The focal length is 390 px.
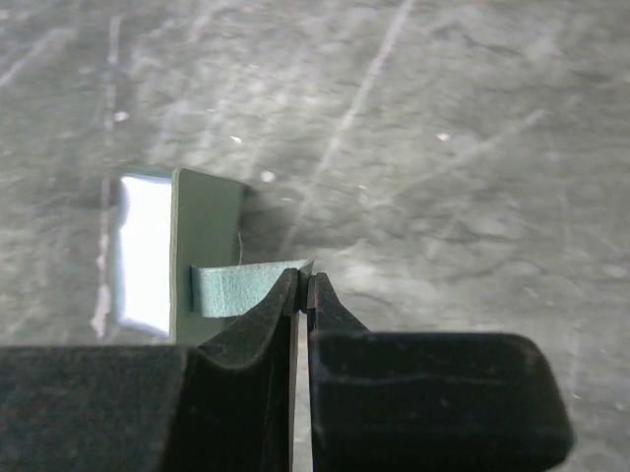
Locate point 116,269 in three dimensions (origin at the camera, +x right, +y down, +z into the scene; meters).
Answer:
(-0.138, 0.025, 0.257)

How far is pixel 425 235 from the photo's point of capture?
20.0 centimetres

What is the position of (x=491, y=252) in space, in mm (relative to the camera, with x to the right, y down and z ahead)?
(84, 9, 191)

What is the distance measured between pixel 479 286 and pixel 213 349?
0.154m

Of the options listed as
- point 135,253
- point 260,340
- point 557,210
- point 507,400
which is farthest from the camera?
point 135,253

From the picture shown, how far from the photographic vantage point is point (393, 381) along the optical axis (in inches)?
1.23

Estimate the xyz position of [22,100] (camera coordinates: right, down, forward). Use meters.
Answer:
(-0.215, -0.095, 0.274)

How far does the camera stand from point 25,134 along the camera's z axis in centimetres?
27.5

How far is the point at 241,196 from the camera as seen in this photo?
0.226 meters

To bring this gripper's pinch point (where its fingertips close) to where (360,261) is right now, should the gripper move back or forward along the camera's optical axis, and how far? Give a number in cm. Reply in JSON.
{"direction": "forward", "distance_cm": 6.1}

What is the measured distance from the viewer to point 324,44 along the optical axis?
209 millimetres

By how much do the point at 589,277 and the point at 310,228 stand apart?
0.456ft

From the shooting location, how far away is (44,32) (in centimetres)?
26.5

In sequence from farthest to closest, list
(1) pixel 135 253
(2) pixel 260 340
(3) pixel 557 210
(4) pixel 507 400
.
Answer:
(1) pixel 135 253 → (3) pixel 557 210 → (2) pixel 260 340 → (4) pixel 507 400

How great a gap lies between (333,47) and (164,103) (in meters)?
0.111

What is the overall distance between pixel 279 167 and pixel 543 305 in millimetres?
154

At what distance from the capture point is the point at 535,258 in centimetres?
18.6

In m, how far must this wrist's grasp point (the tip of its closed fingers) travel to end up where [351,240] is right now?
0.065

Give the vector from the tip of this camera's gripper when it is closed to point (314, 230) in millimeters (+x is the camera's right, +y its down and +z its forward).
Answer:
(-1, -18, 67)

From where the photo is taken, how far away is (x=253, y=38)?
0.725 feet

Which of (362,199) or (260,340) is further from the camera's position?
(362,199)

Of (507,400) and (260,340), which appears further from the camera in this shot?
(260,340)

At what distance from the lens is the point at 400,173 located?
20.2cm

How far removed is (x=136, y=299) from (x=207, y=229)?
0.279 ft

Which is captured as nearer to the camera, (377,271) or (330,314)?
(330,314)

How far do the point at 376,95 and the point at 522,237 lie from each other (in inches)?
4.03

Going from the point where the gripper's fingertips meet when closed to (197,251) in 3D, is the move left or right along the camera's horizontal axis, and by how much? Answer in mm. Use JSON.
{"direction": "left", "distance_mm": 54}
